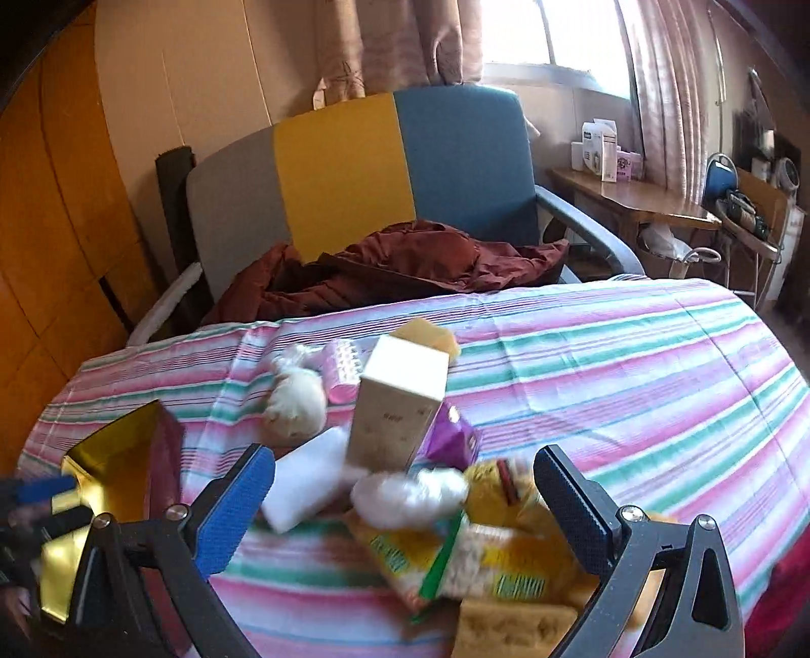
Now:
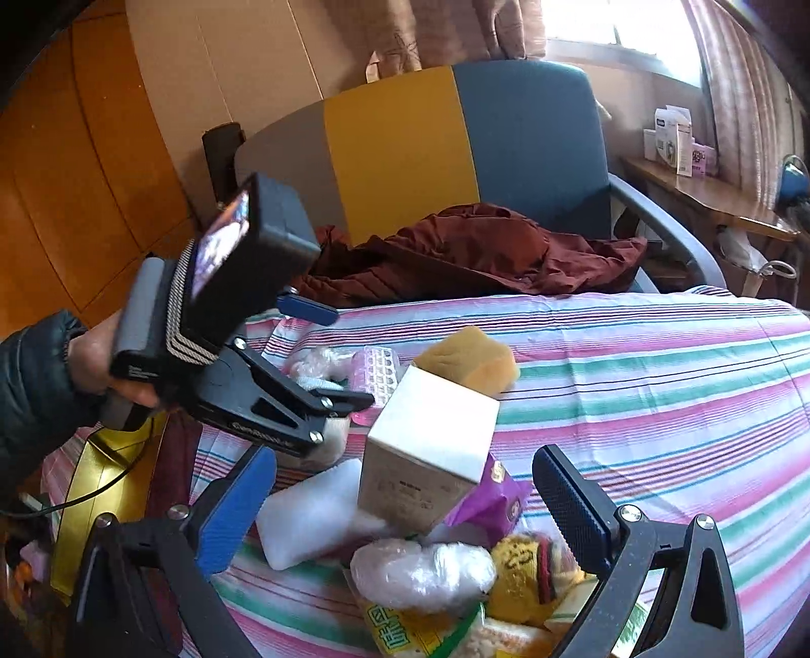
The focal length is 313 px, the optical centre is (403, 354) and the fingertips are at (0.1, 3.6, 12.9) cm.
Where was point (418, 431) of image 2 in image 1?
[397, 373]
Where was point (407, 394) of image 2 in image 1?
[381, 350]
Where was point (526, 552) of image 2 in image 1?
[488, 464]
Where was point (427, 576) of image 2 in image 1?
[414, 490]
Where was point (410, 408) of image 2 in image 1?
[388, 359]
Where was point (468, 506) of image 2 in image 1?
[436, 439]
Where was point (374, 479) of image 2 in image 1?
[362, 422]
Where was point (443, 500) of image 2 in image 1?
[418, 428]
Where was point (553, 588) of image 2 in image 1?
[516, 490]
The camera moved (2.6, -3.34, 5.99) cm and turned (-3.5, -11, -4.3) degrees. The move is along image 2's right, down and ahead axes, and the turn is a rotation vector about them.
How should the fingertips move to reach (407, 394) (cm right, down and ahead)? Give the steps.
In image 1: (381, 350)
Lens distortion: small
Without the rotation = (381, 350) rotated by (3.5, 11, 4.3) degrees = (442, 331)
Disparity in y = 331 - 394 = -63 px
Pixels from centre = 331 - 354 = -23 px
Depth = (focal length · move down - pixels from centre · move ahead) / disparity = (313 · (-3.34) - (-23) · 5.99) / (-63) = (-1045.42 - (-137.77)) / (-63) = -907.65 / (-63) = 14.4 cm
Right of the camera = (x - centre x) · depth / focal length = (407 - 403) · 14.4 / 313 = 0.2 cm
Down from the camera = (y - centre y) · depth / focal length = (394 - 354) · 14.4 / 313 = 1.8 cm
Offset = (right, down, depth) - fingertips = (0.2, 1.8, 14.4) - (0.1, 3.6, 12.9) = (0.1, -1.8, 1.5) cm
Between the fingers? no
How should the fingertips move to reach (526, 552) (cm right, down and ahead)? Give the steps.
In image 1: (488, 464)
Lens distortion: too large to triangulate
Depth by eye ≈ 13.1 cm
Right of the camera ≈ 6.5 cm
Down from the camera ≈ 10.4 cm
Offset = (right, down, depth) - fingertips = (6.5, 10.4, 13.1) - (0.1, 3.6, 12.9) = (6.4, 6.8, 0.2) cm
Between the fingers? no
